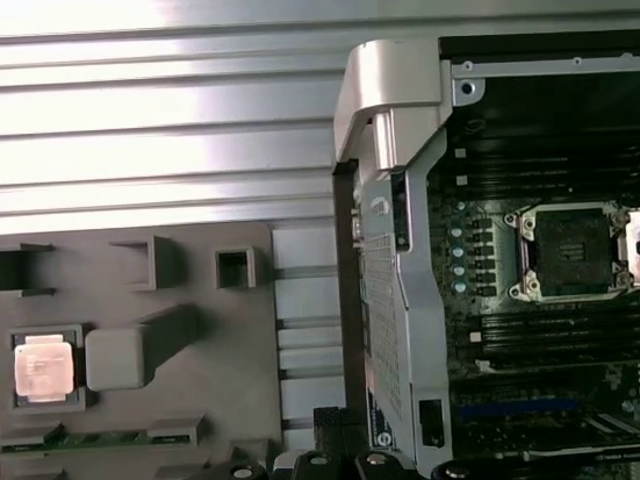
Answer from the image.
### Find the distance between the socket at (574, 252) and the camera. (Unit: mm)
about 355 mm

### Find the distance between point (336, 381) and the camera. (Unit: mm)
about 364 mm

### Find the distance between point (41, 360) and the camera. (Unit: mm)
about 335 mm

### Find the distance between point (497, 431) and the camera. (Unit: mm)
about 306 mm

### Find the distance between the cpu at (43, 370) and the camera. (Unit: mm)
about 334 mm

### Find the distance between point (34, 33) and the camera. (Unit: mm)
about 368 mm

